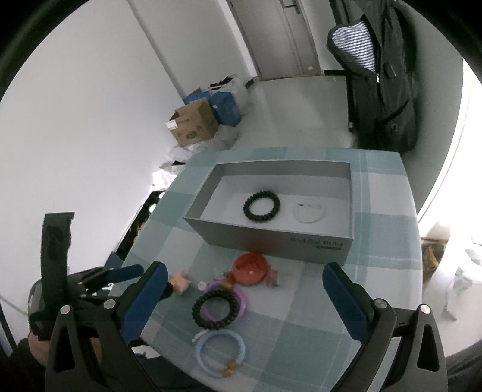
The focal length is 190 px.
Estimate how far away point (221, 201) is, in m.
0.274
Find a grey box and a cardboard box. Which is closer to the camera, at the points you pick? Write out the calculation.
Grey box: pixel (317, 184), depth: about 22.3 cm
Cardboard box: pixel (193, 124), depth: about 101.9 cm
Compare the depths: 22.3 < 101.9
Closer to the camera: grey box
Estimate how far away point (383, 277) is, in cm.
14.7
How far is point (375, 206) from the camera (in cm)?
20.0
